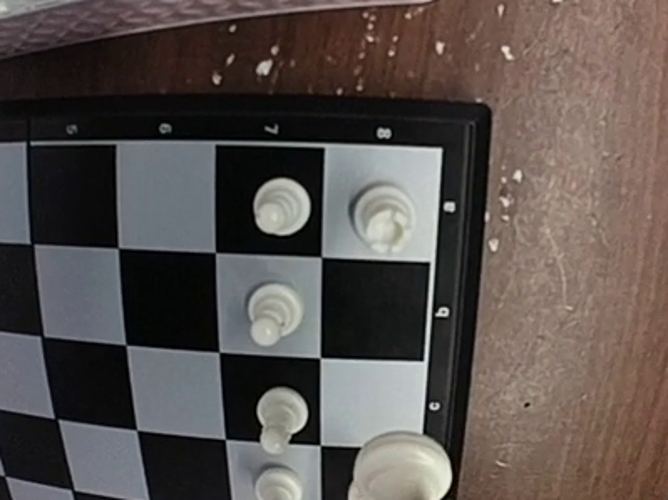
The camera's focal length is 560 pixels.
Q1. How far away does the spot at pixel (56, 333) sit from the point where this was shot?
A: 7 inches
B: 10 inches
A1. A

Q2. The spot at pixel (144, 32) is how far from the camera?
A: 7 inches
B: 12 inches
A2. A

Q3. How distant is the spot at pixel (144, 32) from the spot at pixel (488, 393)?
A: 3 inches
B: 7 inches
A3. B

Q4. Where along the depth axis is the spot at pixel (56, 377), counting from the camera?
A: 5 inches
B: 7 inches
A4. B

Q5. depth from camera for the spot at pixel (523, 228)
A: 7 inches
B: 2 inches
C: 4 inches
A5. A

